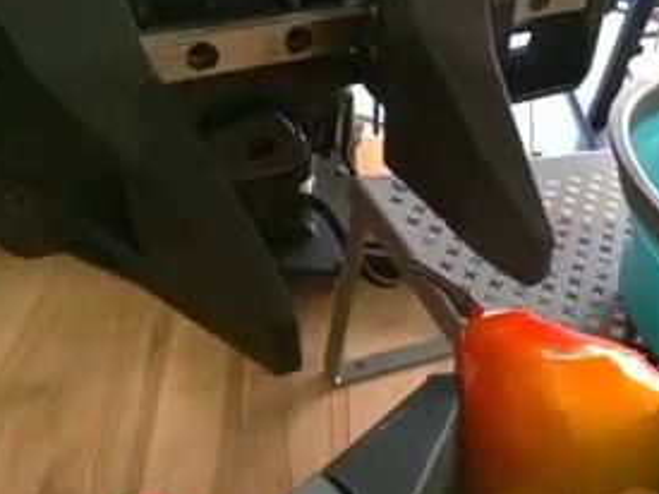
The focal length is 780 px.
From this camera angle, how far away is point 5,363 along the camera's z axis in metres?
0.441

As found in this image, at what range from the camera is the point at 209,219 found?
116 millimetres

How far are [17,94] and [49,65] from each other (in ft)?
0.039

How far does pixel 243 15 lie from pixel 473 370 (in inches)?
3.85

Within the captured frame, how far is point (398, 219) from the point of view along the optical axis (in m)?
0.356

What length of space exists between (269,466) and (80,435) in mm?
92

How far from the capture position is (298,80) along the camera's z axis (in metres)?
0.177

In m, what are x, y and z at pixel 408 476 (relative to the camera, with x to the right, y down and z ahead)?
(0.008, 0.021, 0.072)

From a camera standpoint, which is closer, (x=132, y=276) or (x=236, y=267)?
(x=236, y=267)

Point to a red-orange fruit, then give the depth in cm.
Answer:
[561,430], 8.8 cm

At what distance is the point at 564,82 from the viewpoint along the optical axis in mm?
208

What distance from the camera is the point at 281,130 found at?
18.6 cm

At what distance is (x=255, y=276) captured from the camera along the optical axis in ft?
0.368

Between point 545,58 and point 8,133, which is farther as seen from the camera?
point 545,58

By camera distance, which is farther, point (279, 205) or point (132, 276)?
point (279, 205)

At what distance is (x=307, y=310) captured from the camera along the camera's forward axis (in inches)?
19.52

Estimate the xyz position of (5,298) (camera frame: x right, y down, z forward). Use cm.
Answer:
(-17.4, 2.9, 47.7)

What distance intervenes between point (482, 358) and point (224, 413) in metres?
0.347
